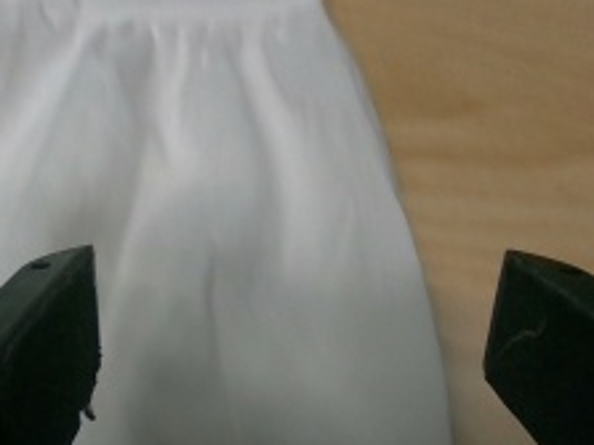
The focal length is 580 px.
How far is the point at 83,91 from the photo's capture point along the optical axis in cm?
16.1

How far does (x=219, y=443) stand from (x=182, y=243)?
0.163 ft

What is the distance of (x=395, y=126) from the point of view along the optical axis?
0.569 feet

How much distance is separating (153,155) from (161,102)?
0.02m

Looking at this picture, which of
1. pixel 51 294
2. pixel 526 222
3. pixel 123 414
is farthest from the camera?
pixel 526 222

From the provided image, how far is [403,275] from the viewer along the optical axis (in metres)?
0.15

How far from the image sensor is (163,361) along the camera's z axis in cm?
13.0

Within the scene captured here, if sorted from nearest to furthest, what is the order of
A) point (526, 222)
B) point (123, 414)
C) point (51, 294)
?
1. point (51, 294)
2. point (123, 414)
3. point (526, 222)

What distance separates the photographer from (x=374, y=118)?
17.2 cm

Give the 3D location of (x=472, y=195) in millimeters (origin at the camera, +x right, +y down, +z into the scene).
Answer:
(47, -7, 164)

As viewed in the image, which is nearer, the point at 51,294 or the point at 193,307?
the point at 51,294

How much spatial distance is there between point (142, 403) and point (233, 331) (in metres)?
0.03

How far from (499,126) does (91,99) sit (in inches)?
4.64

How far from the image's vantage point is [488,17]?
20.3cm

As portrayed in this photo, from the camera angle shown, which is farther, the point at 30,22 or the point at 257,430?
the point at 30,22

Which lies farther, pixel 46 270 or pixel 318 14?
pixel 318 14

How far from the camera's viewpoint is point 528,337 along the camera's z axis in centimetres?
9.1

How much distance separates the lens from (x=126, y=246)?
0.14 meters

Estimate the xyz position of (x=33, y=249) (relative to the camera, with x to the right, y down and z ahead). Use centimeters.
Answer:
(-6.6, 0.7, 13.9)

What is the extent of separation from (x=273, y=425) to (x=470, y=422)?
46 millimetres

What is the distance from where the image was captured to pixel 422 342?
13.9 cm

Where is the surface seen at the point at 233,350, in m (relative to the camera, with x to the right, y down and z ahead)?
(-0.015, 0.030, 0.132)

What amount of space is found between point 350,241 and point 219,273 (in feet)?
0.11
